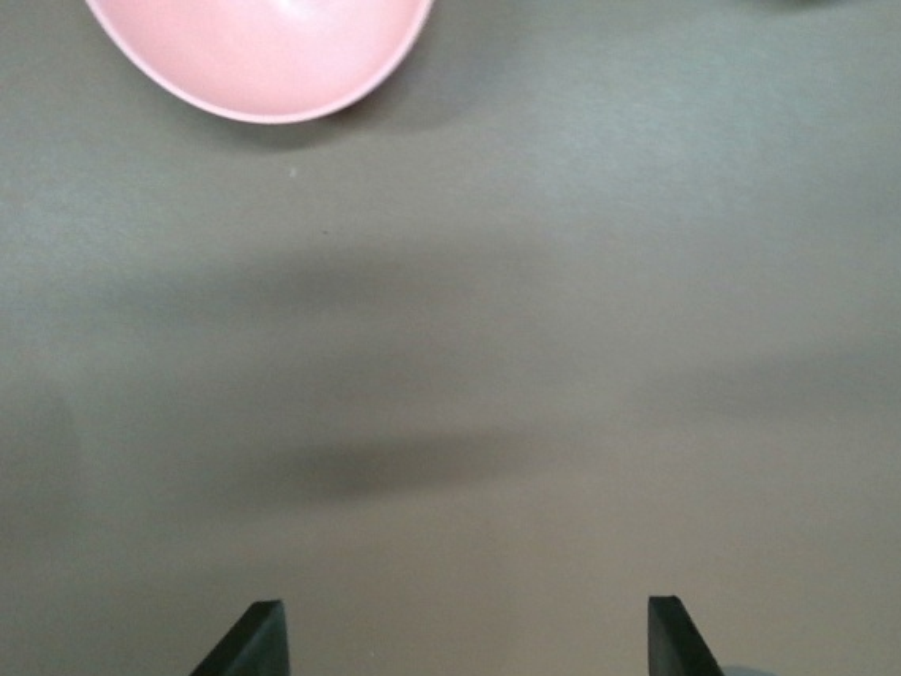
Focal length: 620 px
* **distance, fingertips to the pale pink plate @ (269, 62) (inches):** 10
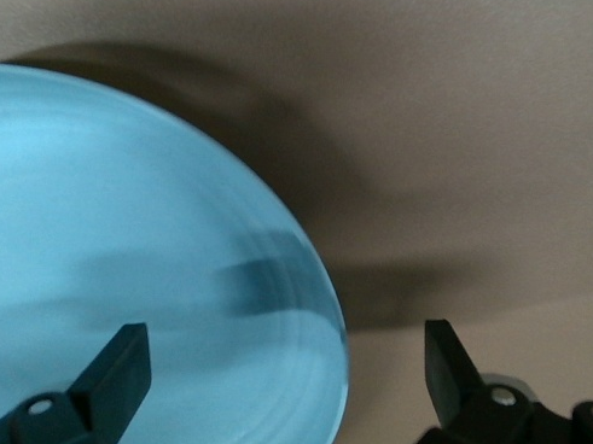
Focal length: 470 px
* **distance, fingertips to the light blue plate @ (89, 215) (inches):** 3
